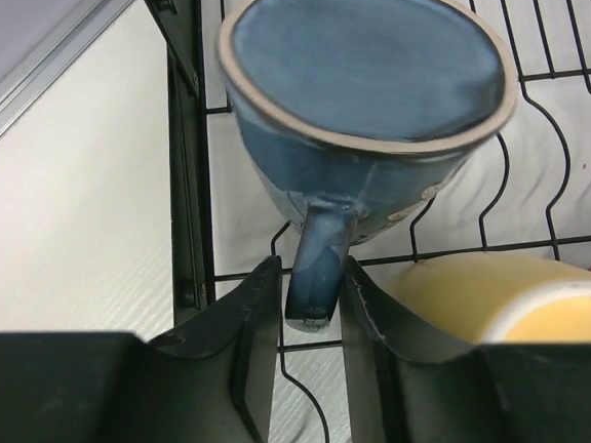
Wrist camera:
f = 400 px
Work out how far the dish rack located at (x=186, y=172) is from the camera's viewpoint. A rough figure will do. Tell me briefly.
Depth: 17 centimetres.
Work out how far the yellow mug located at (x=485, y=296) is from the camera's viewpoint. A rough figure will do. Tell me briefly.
Depth: 10 centimetres.
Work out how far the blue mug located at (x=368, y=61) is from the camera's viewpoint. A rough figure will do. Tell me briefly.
Depth: 12 centimetres.
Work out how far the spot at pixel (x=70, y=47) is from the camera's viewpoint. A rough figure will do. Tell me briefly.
Depth: 24 centimetres.
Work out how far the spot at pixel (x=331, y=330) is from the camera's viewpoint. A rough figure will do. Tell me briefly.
Depth: 21 centimetres.
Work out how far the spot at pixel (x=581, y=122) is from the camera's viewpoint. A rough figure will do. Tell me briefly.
Depth: 23 centimetres.
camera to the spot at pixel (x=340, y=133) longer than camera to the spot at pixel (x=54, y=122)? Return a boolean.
False
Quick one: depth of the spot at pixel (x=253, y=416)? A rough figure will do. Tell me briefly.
About 8 centimetres.
